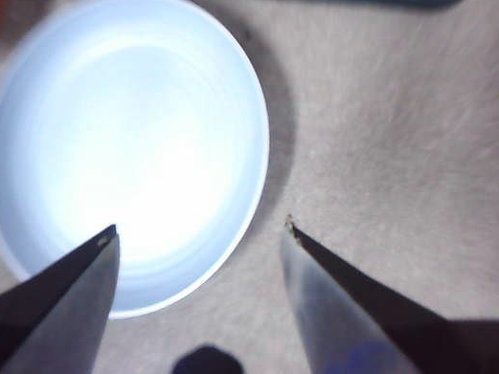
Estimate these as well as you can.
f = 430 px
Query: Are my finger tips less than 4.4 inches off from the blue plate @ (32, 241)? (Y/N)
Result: N
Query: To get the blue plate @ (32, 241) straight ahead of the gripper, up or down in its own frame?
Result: down
